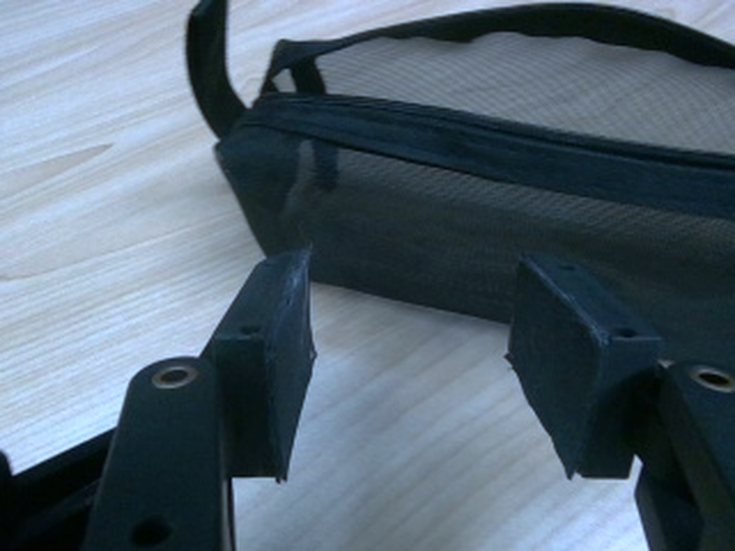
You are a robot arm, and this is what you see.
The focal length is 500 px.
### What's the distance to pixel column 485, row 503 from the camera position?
14.1 centimeters

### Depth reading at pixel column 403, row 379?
16.2 centimeters

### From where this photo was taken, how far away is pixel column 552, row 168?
12.0 centimeters

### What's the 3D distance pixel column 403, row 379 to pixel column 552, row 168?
8.0 centimeters

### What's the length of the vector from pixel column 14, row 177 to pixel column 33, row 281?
6.1 centimeters

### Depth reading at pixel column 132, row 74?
25.6 centimeters

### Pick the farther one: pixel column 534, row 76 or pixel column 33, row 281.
pixel column 534, row 76

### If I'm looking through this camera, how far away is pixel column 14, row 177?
21.9 centimeters

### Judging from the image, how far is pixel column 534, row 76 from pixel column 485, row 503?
18.4 centimeters

